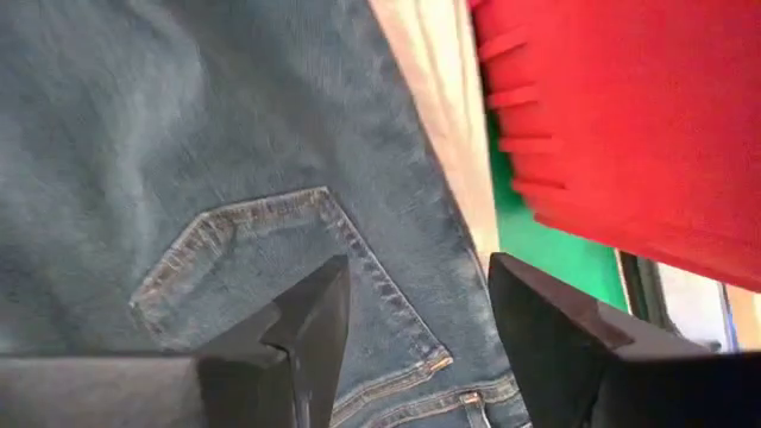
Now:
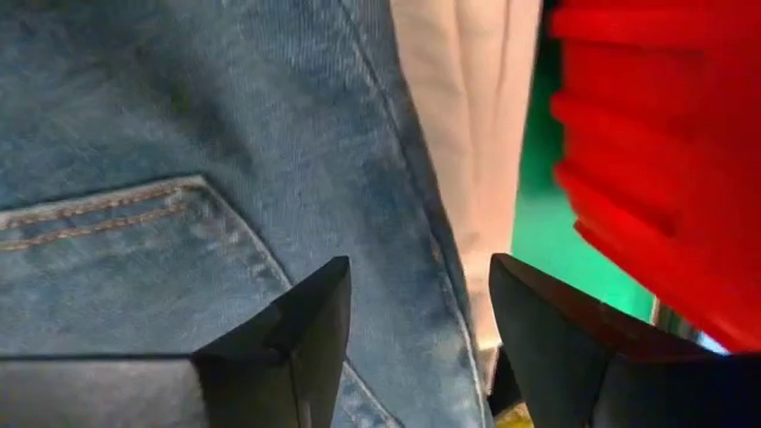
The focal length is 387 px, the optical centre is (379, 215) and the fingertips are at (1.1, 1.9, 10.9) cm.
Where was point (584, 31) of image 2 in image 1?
[505, 101]
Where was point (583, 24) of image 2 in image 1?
[504, 98]
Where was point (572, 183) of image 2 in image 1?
[527, 186]
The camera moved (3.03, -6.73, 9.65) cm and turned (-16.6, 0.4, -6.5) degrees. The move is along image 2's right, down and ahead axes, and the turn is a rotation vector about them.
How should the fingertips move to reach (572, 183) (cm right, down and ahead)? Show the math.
In image 1: (527, 186)
Lens distortion: small
Without the rotation = (527, 186) rotated by (16.6, -0.4, 6.5) degrees = (542, 86)
Shift in y = 86 − 183 = -97 px
Pixels from centre = 86 − 215 = -129 px
Depth = (focal length × move down − pixels from centre × move ahead) / shift = (387 × (-6.73) − (-129) × 9.65) / (-97) = (-2604.51 − (-1244.85)) / (-97) = -1359.66 / (-97) = 14.0 cm
Right of the camera = (x − centre x) × depth / focal length = (572 − 379) × 14.0 / 387 = 7.0 cm
Down from the camera = (y − centre y) × depth / focal length = (183 − 215) × 14.0 / 387 = -1.2 cm
Offset = (right, down, depth) − fingertips = (7.0, -1.2, 14.0) − (1.1, 1.9, 10.9) = (5.9, -3.1, 3.1) cm
Between the fingers? no
